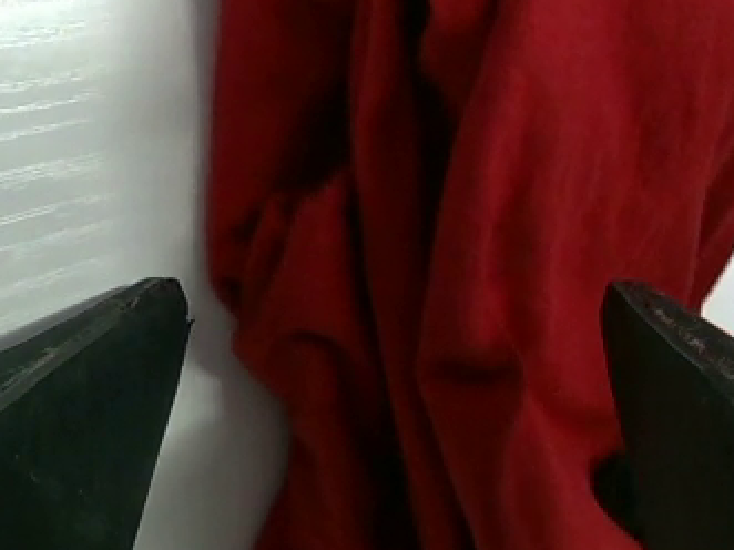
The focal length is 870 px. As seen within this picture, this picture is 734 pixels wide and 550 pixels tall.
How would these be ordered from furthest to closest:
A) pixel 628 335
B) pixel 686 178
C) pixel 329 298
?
pixel 686 178 > pixel 329 298 > pixel 628 335

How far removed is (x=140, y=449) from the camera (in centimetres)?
13.8

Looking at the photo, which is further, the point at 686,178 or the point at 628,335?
the point at 686,178

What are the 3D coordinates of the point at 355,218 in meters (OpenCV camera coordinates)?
(-0.002, -0.010, 0.149)

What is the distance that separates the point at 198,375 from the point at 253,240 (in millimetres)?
26

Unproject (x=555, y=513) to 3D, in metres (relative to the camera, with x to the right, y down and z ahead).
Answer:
(0.031, 0.039, 0.144)

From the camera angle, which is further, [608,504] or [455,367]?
[608,504]

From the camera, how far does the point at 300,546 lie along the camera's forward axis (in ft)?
0.545

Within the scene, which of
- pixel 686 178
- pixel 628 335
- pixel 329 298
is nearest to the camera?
pixel 628 335

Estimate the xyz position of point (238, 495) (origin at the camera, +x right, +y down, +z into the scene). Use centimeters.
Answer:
(-2.4, 4.1, 17.0)

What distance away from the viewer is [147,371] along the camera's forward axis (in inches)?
5.56

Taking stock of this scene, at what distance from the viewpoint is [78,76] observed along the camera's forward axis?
0.139 meters

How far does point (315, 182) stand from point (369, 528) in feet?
0.209

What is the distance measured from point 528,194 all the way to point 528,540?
5.6 cm

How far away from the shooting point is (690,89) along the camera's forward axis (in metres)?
0.166

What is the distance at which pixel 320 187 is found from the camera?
15.6 cm

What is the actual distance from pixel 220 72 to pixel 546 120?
6.0 centimetres

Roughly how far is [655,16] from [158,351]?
0.108 meters

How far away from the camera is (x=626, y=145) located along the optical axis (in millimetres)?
161

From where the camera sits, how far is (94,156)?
142 millimetres

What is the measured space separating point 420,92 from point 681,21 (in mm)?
57

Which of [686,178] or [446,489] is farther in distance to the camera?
[686,178]

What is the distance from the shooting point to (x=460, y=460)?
0.469 ft
